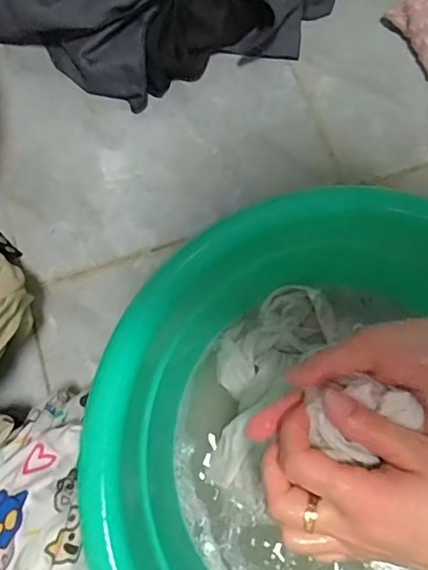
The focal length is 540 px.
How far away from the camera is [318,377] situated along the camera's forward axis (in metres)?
0.299

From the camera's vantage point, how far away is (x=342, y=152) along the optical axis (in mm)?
502

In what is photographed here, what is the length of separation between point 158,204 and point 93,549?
278mm

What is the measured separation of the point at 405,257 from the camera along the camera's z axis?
39.3cm

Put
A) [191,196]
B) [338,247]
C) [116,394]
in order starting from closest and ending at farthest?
[116,394] < [338,247] < [191,196]

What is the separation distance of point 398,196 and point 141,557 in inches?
11.07

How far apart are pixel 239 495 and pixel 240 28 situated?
40.9 centimetres

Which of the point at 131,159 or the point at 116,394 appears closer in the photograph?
the point at 116,394

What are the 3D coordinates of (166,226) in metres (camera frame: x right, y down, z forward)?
(-0.042, -0.054, 0.484)

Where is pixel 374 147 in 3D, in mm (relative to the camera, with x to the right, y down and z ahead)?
(154, -133, 506)

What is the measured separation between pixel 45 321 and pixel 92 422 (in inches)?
5.65

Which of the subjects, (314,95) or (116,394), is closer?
(116,394)

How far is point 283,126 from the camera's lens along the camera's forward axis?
0.513m

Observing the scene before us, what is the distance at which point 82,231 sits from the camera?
0.481 m

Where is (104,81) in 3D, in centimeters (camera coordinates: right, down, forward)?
(-10.3, -19.2, 49.4)

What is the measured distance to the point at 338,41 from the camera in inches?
21.29

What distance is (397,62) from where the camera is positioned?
1.778ft

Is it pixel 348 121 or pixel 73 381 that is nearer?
pixel 73 381

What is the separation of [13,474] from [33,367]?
142mm

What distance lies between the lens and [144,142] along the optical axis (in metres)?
0.499

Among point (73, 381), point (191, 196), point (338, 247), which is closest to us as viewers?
point (338, 247)

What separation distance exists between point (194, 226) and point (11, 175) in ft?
0.572

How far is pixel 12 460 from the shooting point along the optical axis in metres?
0.325
